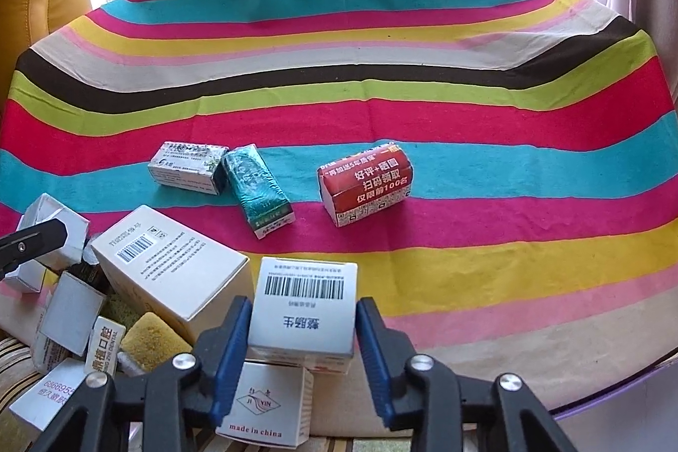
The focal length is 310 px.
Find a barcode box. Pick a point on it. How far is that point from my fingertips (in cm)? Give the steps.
Where the fingertips would meet: at (307, 308), depth ~ 12.9 cm
Barcode box: at (304, 306), depth ~ 11.2 cm
Forward = object depth - fingertip depth = 11.2 - 12.9 = -1.7 cm
Right of the fingertips ~ -0.1 cm
Down from the fingertips ~ -0.6 cm
Total distance = sqrt(forward**2 + right**2 + down**2) = sqrt((-1.7)**2 + (-0.1)**2 + (-0.6)**2) = 1.8 cm
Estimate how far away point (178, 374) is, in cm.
7.0
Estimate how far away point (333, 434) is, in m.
0.142
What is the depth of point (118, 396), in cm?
6.3
